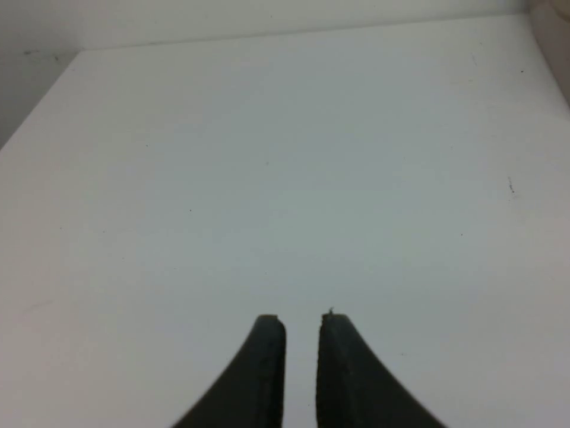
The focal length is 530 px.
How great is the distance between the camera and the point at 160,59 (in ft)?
1.804

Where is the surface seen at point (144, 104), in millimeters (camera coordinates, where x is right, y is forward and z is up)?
(-125, 481, 98)

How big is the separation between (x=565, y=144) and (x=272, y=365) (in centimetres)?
35.4

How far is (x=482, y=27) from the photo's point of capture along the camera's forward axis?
533 millimetres

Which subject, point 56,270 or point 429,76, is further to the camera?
point 429,76

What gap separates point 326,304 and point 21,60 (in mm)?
491

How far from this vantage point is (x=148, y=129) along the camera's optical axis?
0.448 meters

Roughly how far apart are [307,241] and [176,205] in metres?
0.099

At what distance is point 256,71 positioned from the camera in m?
0.508

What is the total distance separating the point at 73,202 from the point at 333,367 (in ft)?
1.083

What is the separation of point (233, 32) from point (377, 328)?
0.399m

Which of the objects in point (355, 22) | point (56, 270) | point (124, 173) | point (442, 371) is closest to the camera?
point (442, 371)

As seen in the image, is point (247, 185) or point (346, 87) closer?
point (247, 185)

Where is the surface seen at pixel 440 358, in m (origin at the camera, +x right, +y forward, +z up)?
(0.074, 0.255, -0.069)

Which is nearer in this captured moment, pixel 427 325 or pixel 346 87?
pixel 427 325

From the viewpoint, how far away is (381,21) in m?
0.551

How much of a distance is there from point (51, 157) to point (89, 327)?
0.621 feet

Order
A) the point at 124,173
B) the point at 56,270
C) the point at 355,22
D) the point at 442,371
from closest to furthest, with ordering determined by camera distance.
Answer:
1. the point at 442,371
2. the point at 56,270
3. the point at 124,173
4. the point at 355,22

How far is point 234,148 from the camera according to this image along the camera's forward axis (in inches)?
16.24

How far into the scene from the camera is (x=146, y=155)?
1.373 ft

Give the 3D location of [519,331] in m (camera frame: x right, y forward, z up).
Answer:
(0.115, 0.263, -0.058)

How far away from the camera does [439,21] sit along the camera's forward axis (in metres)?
0.552

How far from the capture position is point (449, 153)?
0.381 metres
